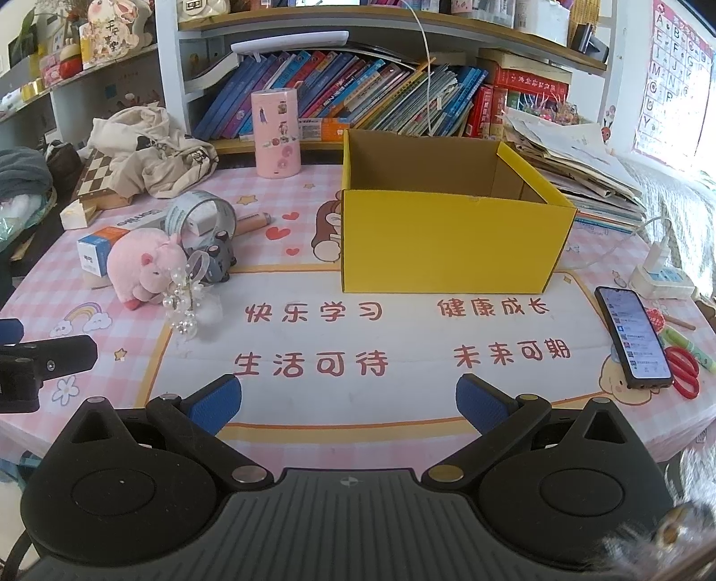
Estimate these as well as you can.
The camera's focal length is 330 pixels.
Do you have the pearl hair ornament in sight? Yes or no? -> yes
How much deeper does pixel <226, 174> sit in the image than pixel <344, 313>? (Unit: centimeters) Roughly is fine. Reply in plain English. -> Depth difference is 27 centimetres.
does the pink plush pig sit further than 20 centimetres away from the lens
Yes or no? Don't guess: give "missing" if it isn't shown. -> yes
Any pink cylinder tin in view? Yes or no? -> yes
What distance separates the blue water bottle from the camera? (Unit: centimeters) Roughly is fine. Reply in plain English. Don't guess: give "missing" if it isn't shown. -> missing
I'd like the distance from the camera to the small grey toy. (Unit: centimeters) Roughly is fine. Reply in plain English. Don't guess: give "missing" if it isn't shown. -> Depth: 35 centimetres.
